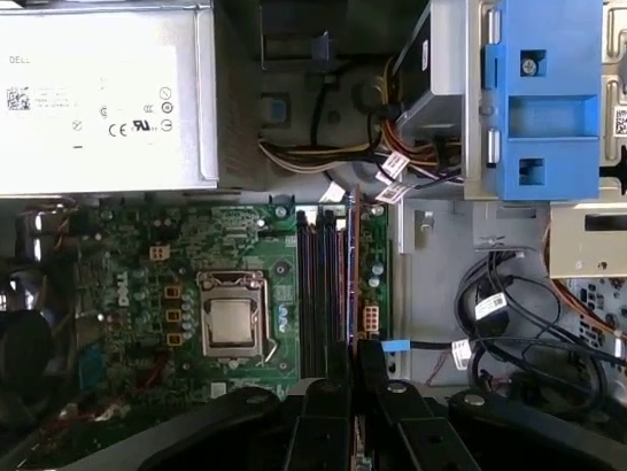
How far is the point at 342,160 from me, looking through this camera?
13.3 in
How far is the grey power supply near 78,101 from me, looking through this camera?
7.7 in
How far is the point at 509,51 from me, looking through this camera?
7.0 in
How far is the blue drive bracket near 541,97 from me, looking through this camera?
7.2 in
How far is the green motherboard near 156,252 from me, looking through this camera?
13.5 in
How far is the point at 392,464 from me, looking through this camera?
3.9 in
